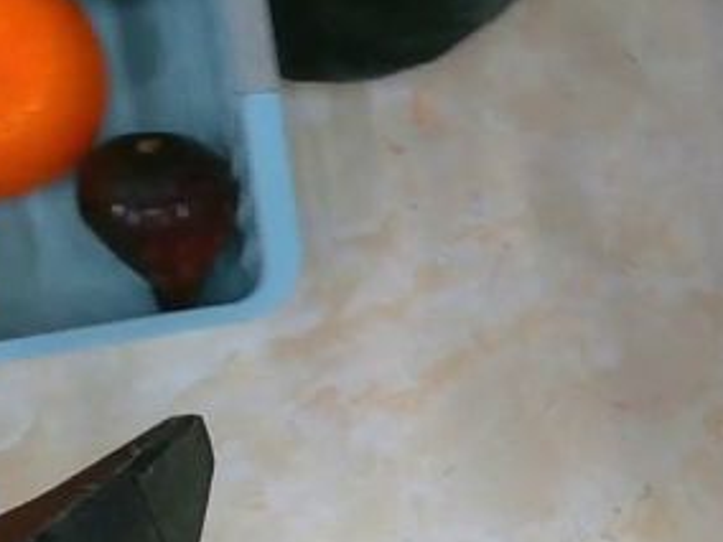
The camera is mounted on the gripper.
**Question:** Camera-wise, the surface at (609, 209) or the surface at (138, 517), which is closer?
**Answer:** the surface at (138, 517)

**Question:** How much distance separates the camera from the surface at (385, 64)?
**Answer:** 34.8cm

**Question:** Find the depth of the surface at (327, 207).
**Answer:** 37.8cm

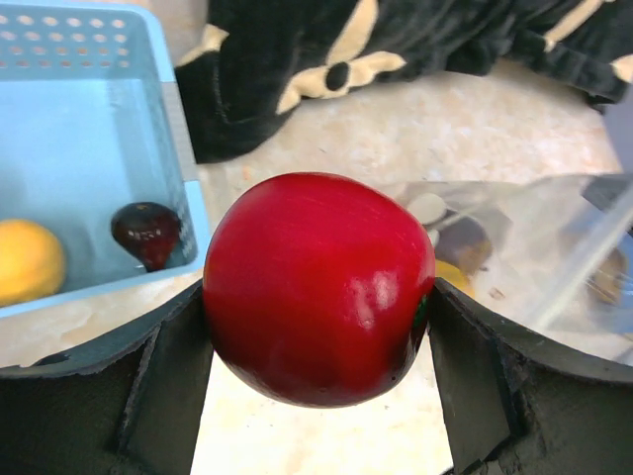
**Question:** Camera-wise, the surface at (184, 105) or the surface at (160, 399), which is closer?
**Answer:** the surface at (160, 399)

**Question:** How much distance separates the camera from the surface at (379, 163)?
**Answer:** 44.5cm

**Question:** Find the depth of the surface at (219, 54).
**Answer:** 30.1cm

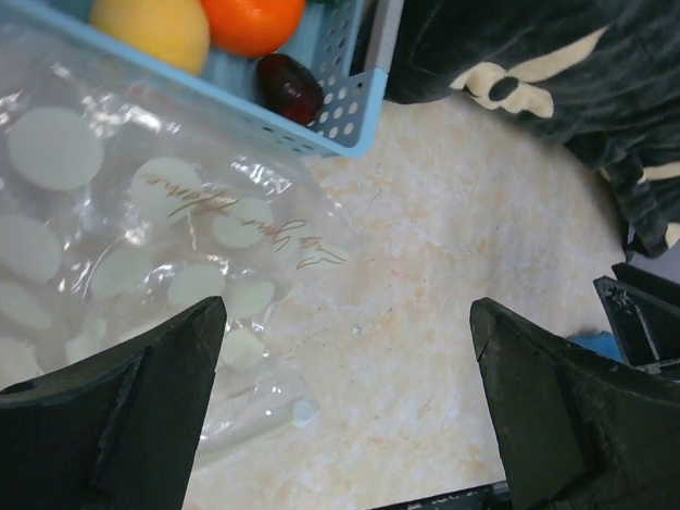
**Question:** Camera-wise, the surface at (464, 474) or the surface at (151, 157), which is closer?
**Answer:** the surface at (151, 157)

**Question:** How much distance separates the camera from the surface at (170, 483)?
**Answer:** 10.5cm

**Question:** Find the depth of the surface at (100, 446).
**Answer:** 7.7cm

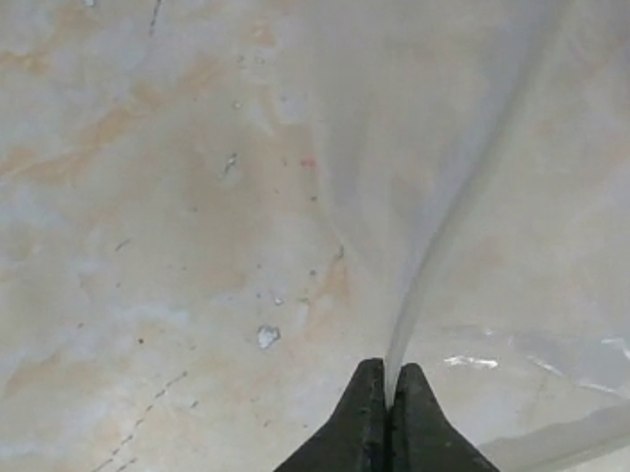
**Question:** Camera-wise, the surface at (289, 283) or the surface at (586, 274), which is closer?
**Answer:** the surface at (289, 283)

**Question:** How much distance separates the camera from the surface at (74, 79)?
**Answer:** 24.0cm

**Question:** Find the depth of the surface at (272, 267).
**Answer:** 26.4cm

